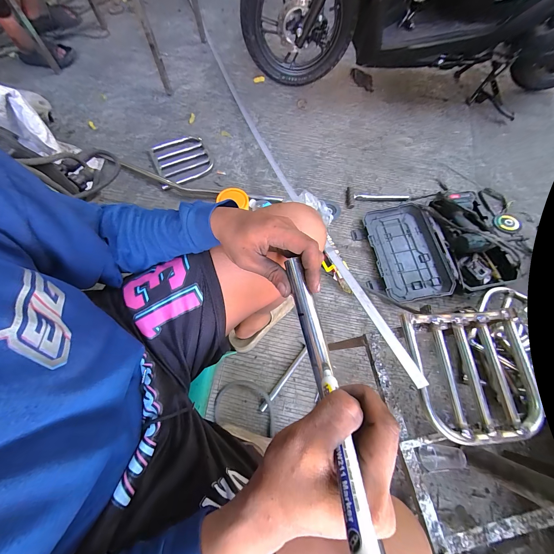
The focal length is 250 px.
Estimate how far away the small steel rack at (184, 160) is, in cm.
105.7
